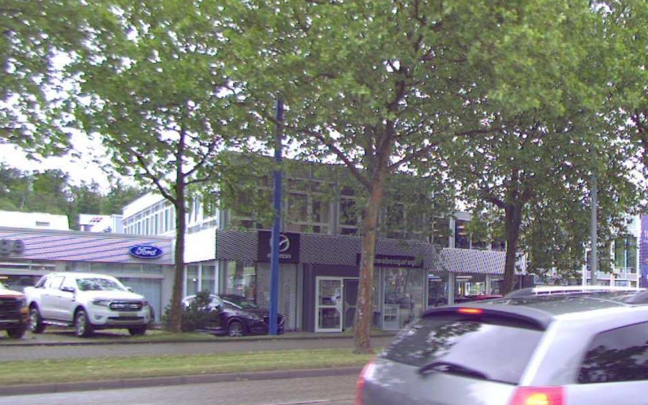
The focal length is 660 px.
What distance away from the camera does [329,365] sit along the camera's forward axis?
13.2 metres

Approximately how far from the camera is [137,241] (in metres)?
33.1

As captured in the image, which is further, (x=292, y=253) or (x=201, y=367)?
(x=292, y=253)

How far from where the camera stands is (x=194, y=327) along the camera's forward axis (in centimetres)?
2082

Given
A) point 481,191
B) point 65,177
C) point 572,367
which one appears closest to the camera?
point 572,367

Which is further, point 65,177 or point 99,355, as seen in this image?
point 65,177

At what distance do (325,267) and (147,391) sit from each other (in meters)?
18.6

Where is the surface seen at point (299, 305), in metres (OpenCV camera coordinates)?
(-1.01, 4.30, 28.54)

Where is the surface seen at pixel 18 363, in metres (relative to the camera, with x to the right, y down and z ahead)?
(-5.60, 2.89, 12.72)

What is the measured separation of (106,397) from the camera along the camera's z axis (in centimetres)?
944

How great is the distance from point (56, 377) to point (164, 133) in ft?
43.1

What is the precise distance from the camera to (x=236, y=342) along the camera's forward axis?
17562 millimetres

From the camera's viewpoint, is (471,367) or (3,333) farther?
(3,333)

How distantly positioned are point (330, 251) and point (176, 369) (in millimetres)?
17570

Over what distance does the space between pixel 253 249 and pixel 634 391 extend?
993 inches

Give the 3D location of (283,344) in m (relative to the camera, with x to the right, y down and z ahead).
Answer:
(-0.99, 3.39, 16.36)

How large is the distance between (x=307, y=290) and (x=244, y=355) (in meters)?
14.0

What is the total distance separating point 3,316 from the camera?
59.7ft

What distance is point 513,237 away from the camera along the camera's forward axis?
25252mm

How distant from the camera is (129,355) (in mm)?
14070

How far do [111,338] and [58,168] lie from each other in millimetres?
4319

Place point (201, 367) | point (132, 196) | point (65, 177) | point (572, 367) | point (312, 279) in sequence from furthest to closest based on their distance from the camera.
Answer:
point (132, 196), point (312, 279), point (65, 177), point (201, 367), point (572, 367)

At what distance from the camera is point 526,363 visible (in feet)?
9.13
